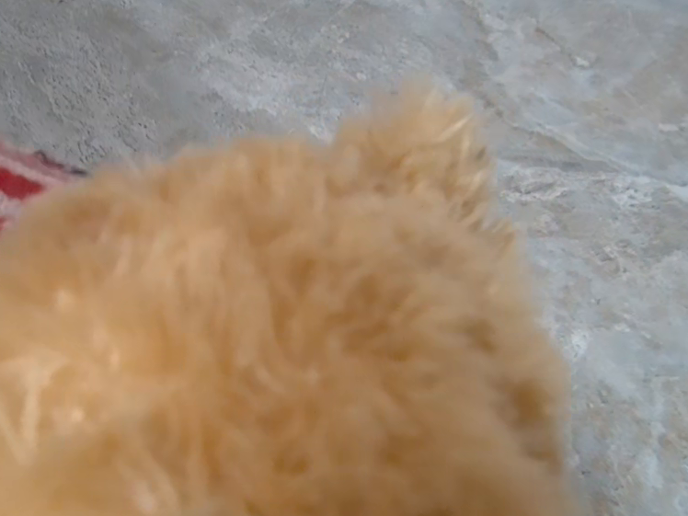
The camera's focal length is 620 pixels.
**Depth check: which is nearer the camera, pixel (38, 22) or pixel (566, 74)? Answer in a sentence.**
It's pixel (38, 22).

**How far is pixel (544, 196) from where the picture was taken? Tell me briefly.**
31.3 centimeters or so.

**Is it pixel (624, 48) or pixel (388, 87) that's farther from the camera? Tell me briefly.**
Pixel (624, 48).

**How far is pixel (323, 17) from me, looking through this camera? Answer in a sentence.**
Pixel (323, 17) sits about 35.3 centimeters away.

**From this vantage point, how far off is pixel (221, 0)? Answer in a sentence.**
It's roughly 34.4 centimeters from the lens.

